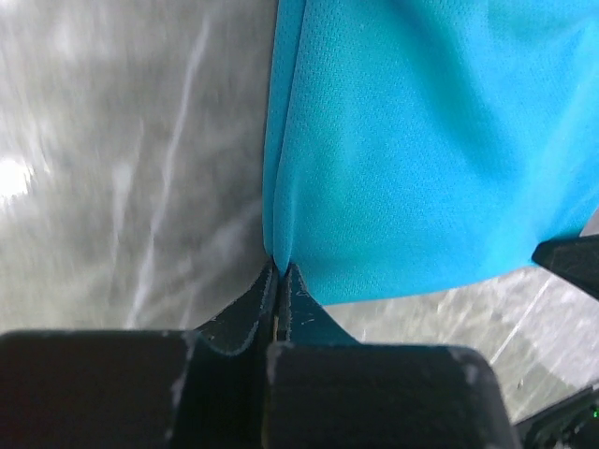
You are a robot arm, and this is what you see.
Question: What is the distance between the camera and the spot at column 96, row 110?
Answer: 10.4 centimeters

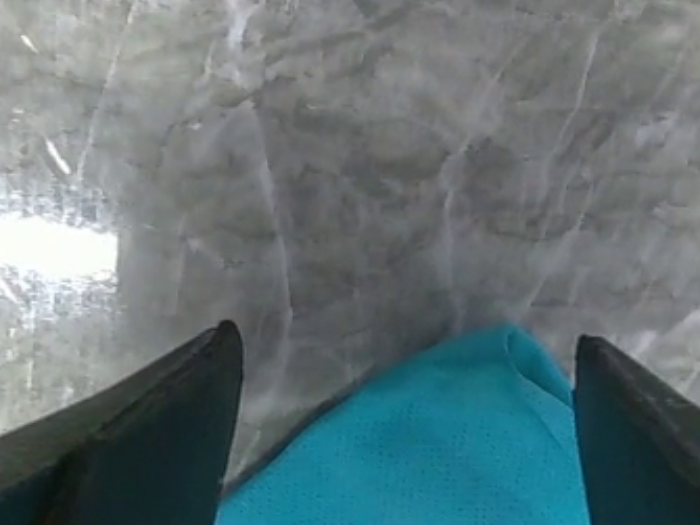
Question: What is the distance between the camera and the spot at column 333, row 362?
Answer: 16.7 centimeters

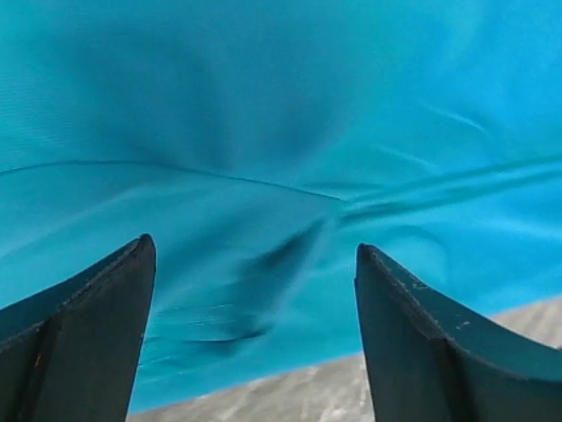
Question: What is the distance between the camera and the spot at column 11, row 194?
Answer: 16.7 centimeters

